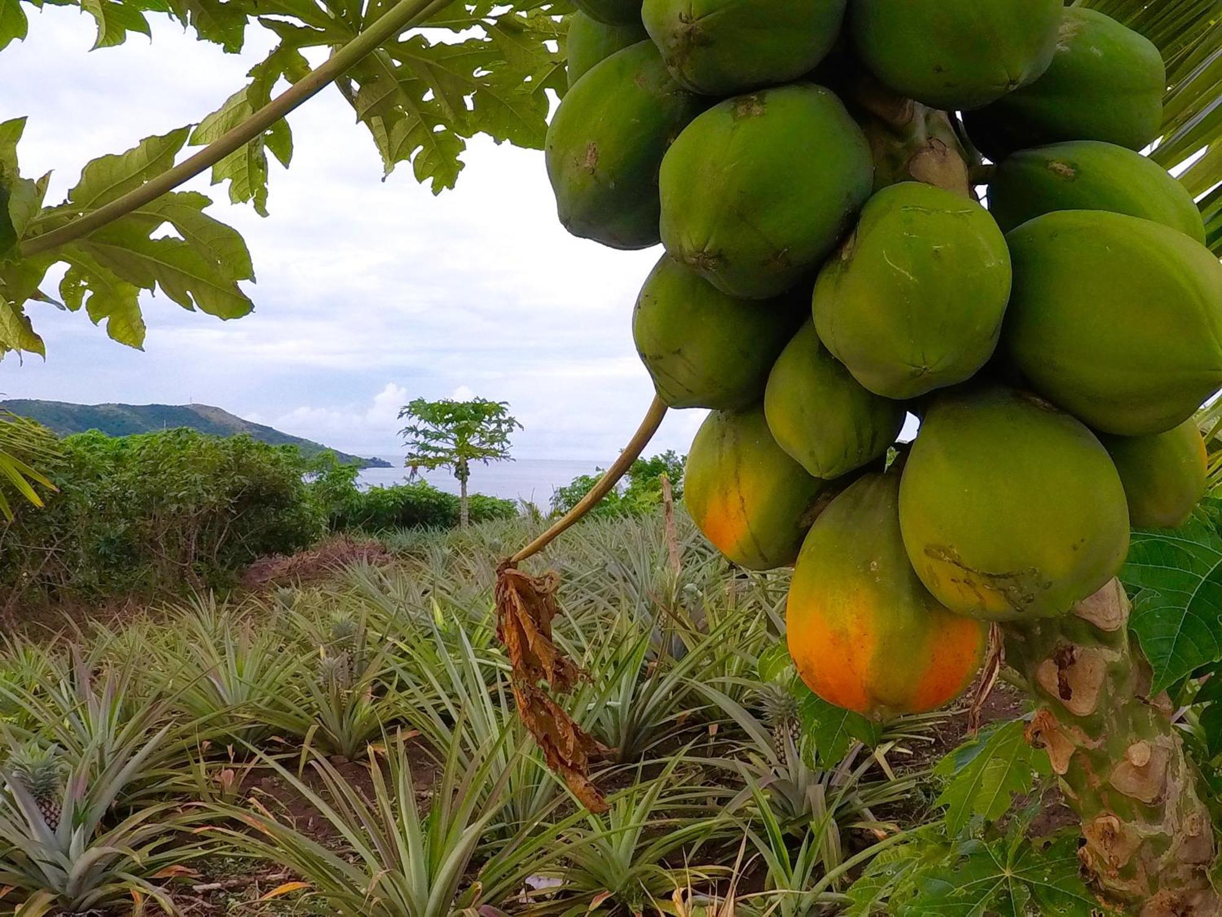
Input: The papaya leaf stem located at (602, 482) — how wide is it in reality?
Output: 0.5 inches
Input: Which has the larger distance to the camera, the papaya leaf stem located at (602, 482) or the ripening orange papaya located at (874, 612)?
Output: The papaya leaf stem
